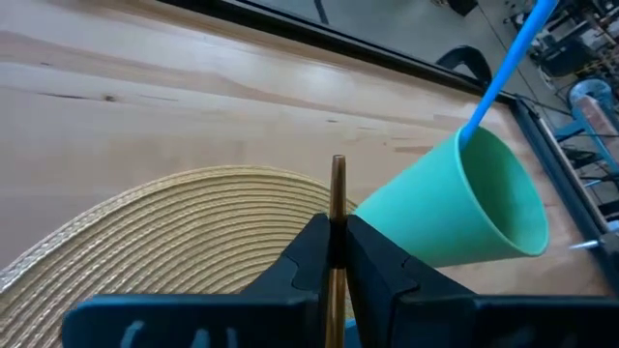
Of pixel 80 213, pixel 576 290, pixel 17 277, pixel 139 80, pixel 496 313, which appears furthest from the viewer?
pixel 576 290

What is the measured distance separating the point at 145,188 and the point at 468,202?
195 mm

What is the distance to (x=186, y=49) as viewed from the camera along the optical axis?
0.275 metres

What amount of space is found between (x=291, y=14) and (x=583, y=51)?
5.559 meters

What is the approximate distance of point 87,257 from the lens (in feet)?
0.561

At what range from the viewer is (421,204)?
0.634 feet

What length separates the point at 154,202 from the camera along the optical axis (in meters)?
0.202

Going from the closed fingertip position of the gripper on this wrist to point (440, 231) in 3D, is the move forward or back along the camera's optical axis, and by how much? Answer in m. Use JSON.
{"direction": "forward", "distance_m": 0.075}

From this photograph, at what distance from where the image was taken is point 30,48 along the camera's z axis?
20.5cm

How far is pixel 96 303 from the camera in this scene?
0.034 metres

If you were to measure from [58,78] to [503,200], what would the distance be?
1.047 ft

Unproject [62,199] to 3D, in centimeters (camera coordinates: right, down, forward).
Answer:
(-14.3, 1.3, 17.7)

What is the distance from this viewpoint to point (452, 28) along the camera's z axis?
3.907 metres

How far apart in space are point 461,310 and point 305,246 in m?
0.046

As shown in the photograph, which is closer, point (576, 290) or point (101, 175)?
point (101, 175)

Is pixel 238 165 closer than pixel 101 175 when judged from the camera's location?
No

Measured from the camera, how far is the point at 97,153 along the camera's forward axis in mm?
199

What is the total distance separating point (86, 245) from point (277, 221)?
0.122 metres

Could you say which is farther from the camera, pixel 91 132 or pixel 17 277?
pixel 91 132

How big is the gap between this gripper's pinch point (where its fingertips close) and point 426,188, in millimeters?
102

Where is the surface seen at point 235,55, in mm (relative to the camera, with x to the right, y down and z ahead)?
(-75, -119, 307)

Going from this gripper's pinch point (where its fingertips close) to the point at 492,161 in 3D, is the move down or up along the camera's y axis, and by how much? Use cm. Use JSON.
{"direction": "up", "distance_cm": 3.0}

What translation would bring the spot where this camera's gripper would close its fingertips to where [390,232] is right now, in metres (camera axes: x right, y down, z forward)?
(0.045, 0.020, 0.111)

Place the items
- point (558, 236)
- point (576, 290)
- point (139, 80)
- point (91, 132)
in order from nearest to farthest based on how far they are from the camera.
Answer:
point (91, 132)
point (139, 80)
point (576, 290)
point (558, 236)

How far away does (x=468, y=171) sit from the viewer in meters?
0.234

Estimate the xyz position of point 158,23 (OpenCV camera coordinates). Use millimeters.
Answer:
(-134, -134, 272)

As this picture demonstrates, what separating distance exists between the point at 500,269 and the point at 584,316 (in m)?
0.424
